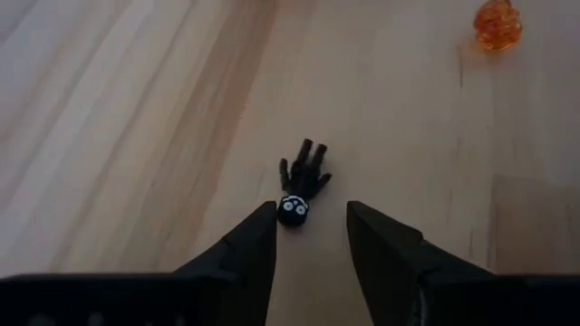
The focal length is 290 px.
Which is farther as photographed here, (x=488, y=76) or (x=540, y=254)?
(x=488, y=76)

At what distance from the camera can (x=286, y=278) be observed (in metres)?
0.11

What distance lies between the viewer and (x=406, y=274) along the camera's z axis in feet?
0.21

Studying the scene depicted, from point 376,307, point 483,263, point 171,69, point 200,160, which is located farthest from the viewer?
point 171,69

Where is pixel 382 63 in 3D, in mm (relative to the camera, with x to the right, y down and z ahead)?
(45, -50, 144)

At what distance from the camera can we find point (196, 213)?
119mm

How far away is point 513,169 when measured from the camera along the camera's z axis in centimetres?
12.0

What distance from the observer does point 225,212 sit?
11.8cm

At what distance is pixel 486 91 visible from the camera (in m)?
0.14

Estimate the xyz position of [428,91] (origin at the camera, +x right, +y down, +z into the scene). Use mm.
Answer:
(64, -35, 136)

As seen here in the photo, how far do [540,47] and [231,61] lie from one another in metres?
0.15

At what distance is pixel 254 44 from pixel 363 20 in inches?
2.36

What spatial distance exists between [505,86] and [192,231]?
15.4 cm

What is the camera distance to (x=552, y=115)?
129mm

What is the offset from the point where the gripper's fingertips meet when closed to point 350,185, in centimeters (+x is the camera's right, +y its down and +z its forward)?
(1.4, -1.1, 1.1)

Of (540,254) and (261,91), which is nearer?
(540,254)

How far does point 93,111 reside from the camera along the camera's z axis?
0.14m

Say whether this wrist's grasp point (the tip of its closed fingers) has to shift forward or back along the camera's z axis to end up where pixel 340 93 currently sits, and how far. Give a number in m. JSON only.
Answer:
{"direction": "forward", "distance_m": 0.029}

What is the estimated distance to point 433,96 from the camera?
135 millimetres

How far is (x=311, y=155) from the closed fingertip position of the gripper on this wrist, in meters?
0.03

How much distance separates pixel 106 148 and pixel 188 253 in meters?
0.06

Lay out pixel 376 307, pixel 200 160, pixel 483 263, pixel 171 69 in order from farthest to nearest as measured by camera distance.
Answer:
1. pixel 171 69
2. pixel 200 160
3. pixel 483 263
4. pixel 376 307

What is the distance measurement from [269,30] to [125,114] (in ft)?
0.28

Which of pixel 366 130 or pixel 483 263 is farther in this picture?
pixel 366 130

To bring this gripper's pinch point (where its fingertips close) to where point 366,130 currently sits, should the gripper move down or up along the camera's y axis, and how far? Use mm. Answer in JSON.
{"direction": "up", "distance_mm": 35}

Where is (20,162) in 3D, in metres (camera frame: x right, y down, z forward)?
(-0.123, -0.001, 0.131)

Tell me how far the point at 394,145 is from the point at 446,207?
3.2cm
